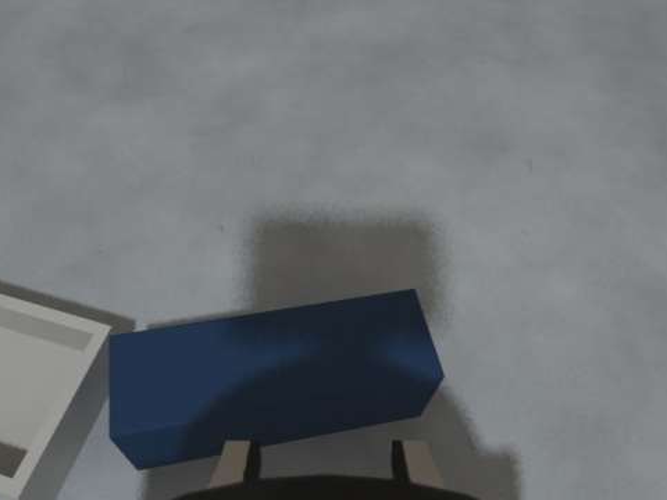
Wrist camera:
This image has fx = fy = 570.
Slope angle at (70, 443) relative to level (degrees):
90
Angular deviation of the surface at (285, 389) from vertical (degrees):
90
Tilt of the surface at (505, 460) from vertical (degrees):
90
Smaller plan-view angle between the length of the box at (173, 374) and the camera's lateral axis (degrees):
12
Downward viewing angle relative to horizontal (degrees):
56
